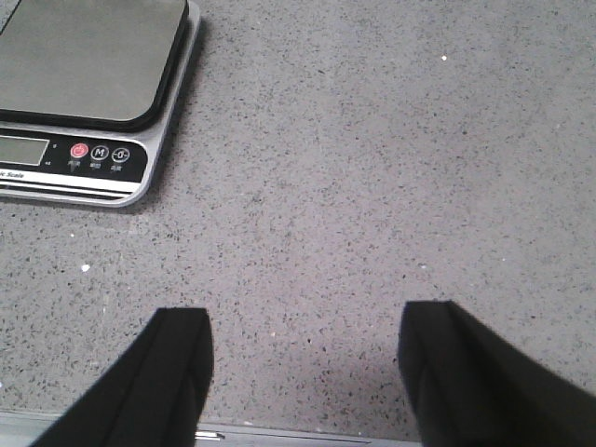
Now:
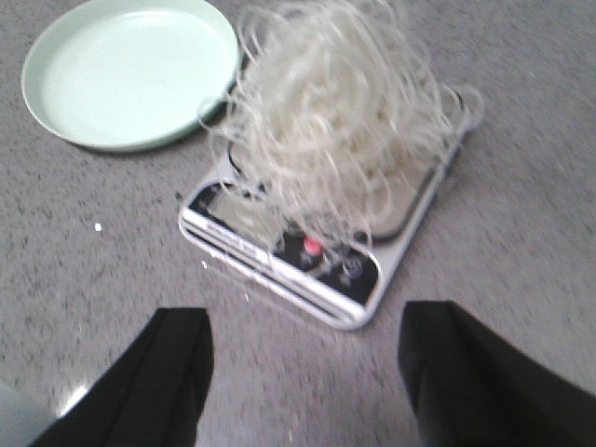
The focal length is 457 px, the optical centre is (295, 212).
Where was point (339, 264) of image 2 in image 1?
[108, 158]
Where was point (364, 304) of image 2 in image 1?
[139, 183]
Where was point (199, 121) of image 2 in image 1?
out of view
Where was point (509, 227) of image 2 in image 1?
[259, 90]
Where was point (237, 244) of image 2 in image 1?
[2, 175]
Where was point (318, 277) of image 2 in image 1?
[87, 173]
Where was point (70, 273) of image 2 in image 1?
out of view
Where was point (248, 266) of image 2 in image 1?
[19, 190]
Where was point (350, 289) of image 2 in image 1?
[121, 174]
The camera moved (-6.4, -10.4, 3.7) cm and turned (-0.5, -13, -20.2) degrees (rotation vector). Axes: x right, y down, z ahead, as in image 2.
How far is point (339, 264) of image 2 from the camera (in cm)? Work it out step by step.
Same point in image 1: (108, 158)
Lens distortion: small
Without the rotation = (108, 158) rotated by (0.5, 13, 20.2) degrees = (247, 117)
Shift in y = 117 − 264 = -147 px
Pixels from centre = 117 − 212 = -95 px
Depth = (focal length × move down − pixels from centre × move ahead) / shift = (457 × (-10.4) − (-95) × 3.7) / (-147) = (-4752.8 − (-351.5)) / (-147) = -4401.3 / (-147) = 29.9 cm
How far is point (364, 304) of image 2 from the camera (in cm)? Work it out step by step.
Same point in image 1: (139, 183)
Lens distortion: small
Without the rotation = (139, 183) rotated by (0.5, 13, 20.2) degrees = (265, 148)
Shift in y = 148 − 304 = -156 px
Pixels from centre = 148 − 212 = -64 px
Depth = (focal length × move down − pixels from centre × move ahead) / shift = (457 × (-10.4) − (-64) × 3.7) / (-156) = (-4752.8 − (-236.8)) / (-156) = -4516 / (-156) = 28.9 cm
